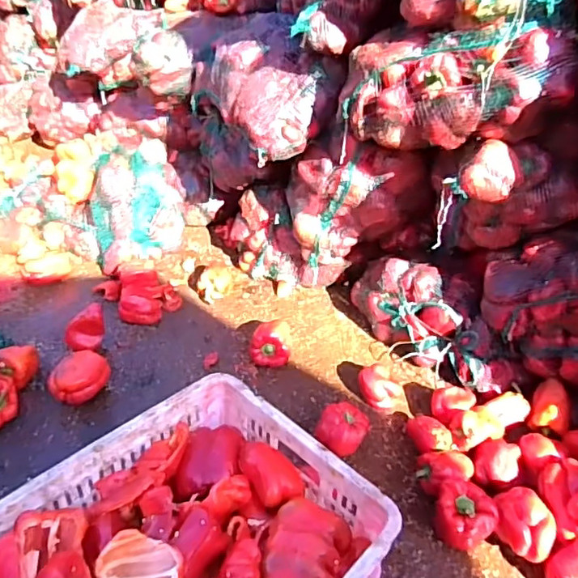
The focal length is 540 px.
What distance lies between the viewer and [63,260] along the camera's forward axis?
1.468 metres

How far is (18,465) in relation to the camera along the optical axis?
102.1 centimetres

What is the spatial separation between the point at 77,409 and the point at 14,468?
0.162 m

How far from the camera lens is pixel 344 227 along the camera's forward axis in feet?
4.307

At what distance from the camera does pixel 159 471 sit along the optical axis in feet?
2.405

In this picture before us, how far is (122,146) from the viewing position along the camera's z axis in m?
1.769

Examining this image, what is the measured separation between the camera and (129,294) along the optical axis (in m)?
1.355

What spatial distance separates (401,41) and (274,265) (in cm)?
67.5

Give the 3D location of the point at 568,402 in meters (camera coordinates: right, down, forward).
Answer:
(0.582, 0.237, 1.133)

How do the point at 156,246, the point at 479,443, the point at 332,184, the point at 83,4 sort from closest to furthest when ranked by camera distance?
1. the point at 479,443
2. the point at 332,184
3. the point at 156,246
4. the point at 83,4

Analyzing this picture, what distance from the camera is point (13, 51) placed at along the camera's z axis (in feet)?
7.710

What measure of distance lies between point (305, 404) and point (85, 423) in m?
0.457

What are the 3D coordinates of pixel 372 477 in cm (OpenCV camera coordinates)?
(16.0, 36.0, 104.2)

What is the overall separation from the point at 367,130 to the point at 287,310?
0.541 m

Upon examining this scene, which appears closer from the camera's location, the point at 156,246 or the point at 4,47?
the point at 156,246

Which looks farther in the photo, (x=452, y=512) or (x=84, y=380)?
(x=84, y=380)

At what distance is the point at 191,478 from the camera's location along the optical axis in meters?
0.779

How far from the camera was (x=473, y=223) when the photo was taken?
3.592 feet

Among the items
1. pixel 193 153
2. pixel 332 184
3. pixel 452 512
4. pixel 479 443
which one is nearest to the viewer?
pixel 452 512

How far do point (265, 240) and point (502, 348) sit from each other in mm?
666

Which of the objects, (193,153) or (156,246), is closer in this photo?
(156,246)

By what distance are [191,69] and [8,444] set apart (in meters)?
1.082

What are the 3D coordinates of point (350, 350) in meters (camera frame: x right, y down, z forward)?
(0.153, 0.151, 1.349)
